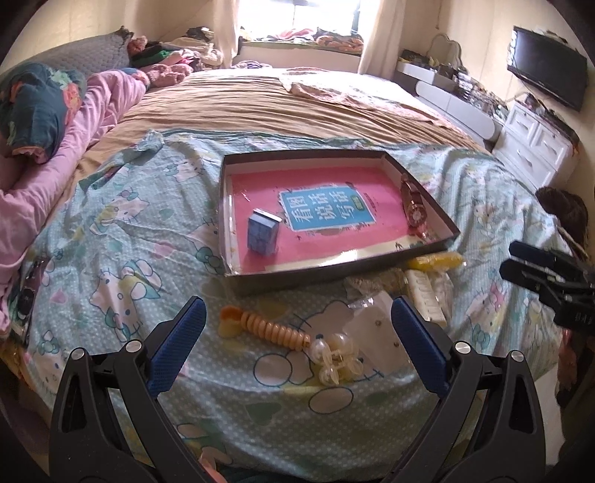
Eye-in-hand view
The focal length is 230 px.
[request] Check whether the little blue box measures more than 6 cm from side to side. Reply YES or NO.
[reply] NO
